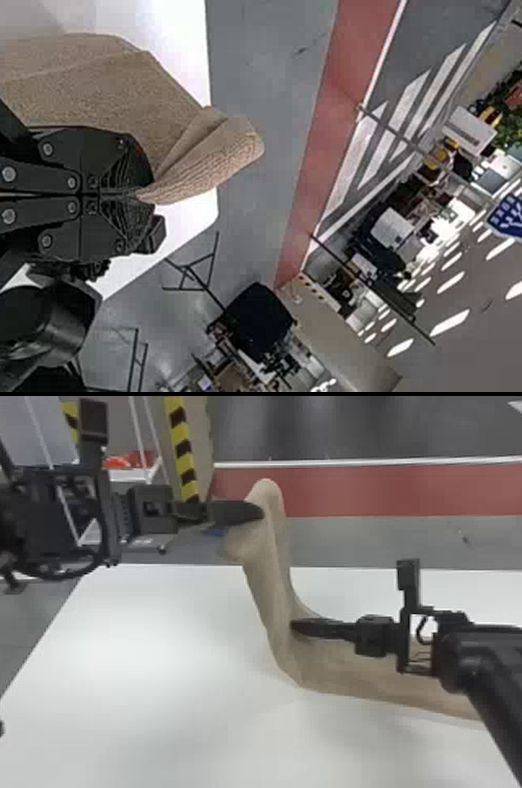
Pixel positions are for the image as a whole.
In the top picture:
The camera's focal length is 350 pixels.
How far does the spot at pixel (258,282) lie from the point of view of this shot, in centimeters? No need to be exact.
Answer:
528 cm.
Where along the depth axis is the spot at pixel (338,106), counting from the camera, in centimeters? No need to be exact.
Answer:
322 cm.
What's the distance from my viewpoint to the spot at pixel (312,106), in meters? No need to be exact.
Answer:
2.87 m.
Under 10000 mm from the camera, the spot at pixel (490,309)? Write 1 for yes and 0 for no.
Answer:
1
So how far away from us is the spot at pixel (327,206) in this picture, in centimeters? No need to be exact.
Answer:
520 cm.
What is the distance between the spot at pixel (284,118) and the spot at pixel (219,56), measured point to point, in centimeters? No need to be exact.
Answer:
96 cm.
